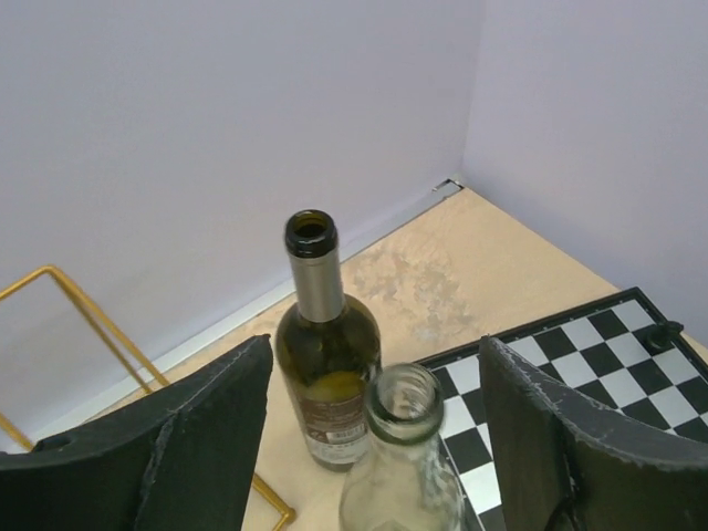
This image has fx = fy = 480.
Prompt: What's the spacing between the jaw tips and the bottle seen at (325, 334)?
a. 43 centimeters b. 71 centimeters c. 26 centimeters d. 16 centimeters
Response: d. 16 centimeters

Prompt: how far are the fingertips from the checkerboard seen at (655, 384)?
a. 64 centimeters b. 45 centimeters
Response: b. 45 centimeters

